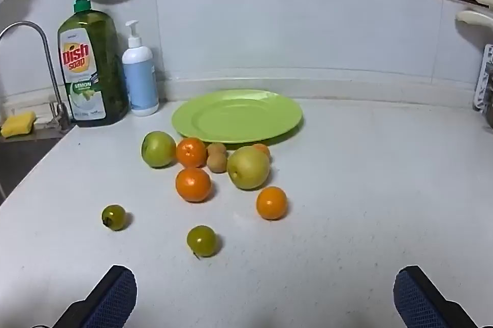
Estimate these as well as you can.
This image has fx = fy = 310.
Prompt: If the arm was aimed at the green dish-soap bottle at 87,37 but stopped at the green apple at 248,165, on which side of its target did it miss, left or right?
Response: right

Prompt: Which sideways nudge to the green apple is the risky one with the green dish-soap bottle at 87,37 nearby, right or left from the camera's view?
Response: left

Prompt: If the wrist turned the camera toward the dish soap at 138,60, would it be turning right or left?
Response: left

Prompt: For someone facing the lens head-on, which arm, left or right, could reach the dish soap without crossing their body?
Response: right

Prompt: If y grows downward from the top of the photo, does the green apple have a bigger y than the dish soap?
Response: yes

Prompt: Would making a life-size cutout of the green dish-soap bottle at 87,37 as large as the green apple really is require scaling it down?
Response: yes

